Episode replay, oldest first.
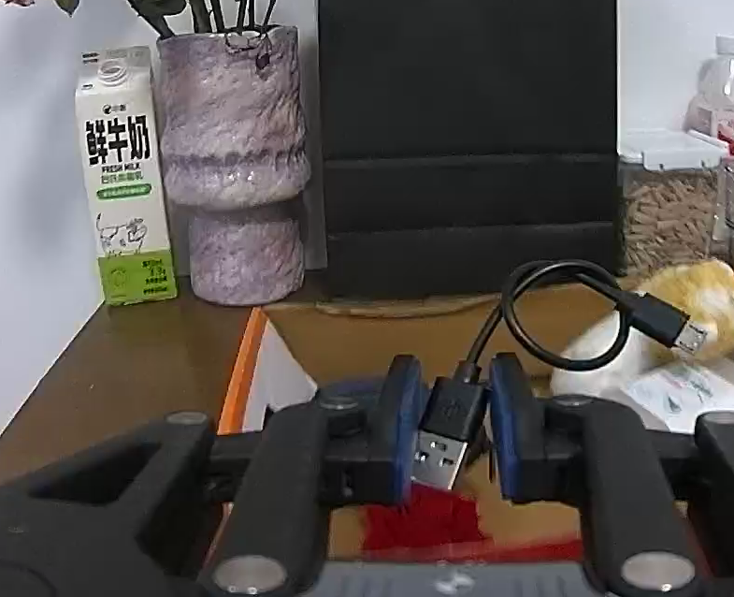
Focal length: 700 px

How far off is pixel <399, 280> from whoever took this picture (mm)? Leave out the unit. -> 617
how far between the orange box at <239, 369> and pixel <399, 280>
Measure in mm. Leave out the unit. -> 270
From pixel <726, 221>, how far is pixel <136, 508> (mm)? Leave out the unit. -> 647
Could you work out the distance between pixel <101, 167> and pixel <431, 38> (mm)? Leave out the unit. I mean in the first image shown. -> 317
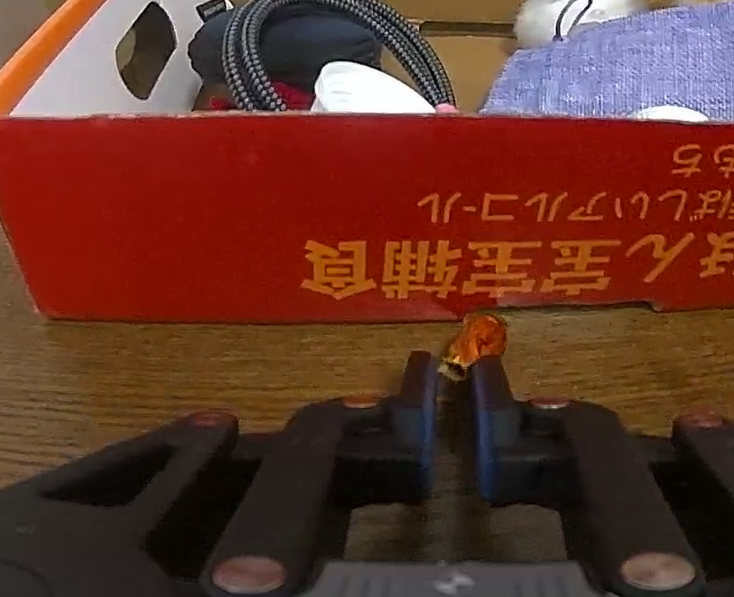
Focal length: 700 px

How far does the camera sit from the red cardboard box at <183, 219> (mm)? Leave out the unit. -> 175
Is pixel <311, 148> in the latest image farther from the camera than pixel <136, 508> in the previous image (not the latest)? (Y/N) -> Y.
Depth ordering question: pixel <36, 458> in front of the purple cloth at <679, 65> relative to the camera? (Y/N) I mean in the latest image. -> Y.
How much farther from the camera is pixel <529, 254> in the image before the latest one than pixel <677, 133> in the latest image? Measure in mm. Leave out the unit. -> 451
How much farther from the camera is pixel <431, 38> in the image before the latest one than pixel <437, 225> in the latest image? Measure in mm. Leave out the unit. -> 370
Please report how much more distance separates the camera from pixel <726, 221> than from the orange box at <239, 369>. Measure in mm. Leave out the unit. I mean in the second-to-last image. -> 230
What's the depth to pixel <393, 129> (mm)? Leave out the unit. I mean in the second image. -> 155
